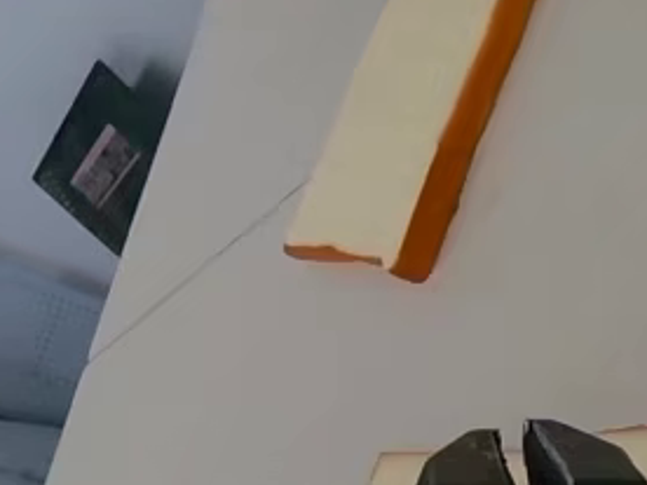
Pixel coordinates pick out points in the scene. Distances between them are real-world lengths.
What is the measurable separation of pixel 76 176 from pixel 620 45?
1.05 meters

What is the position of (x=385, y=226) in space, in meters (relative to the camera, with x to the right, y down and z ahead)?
(0.019, -0.005, 0.287)

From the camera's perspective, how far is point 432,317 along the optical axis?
0.26 meters

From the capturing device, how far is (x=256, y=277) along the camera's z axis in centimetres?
43.1

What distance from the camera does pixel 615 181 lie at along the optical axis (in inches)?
8.16

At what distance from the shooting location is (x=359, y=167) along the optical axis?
0.33m

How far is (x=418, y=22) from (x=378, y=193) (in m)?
0.07

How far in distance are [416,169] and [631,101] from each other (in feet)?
0.27

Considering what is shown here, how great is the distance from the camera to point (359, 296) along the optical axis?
1.020 ft

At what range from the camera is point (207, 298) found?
1.631ft

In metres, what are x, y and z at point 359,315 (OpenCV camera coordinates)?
(0.012, 0.024, 0.304)

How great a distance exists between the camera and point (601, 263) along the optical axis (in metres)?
0.20

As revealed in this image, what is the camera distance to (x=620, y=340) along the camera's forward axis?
0.18 metres

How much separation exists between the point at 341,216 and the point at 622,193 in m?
0.14

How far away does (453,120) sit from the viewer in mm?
281

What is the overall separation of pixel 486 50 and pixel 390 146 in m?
0.05

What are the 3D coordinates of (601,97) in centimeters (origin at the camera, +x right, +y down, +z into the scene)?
(6.9, -3.6, 22.9)
